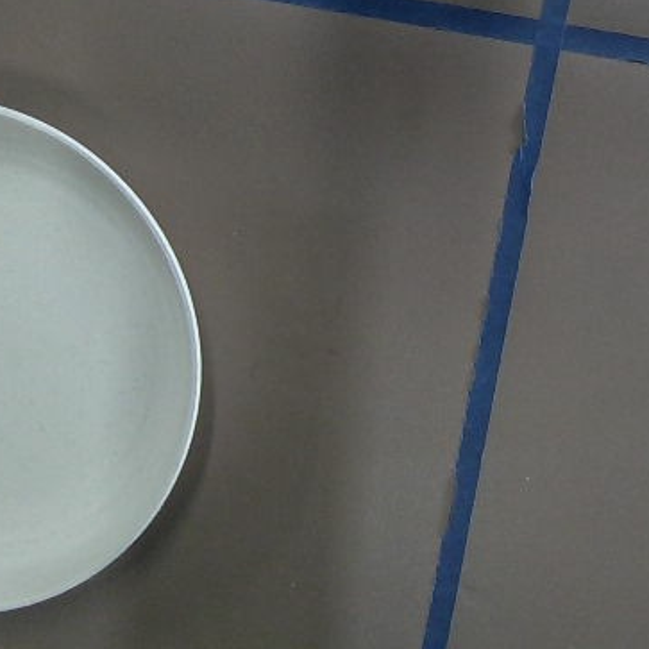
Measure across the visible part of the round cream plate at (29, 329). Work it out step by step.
Real size ≈ 19.0 cm
Edges: (30, 118), (30, 603)
Size in pixels = 603 − 118 = 485 px
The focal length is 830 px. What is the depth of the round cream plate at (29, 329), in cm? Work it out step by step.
Depth = focal length × real size / size in pixels = 830 × 19.0 / 485 = 32.5 cm
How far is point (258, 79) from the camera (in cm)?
32.2
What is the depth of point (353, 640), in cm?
34.2
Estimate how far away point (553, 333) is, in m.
0.326
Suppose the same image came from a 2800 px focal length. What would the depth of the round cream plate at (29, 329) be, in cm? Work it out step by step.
Depth = focal length × real size / size in pixels = 2800 × 19.0 / 485 = 109.7 cm
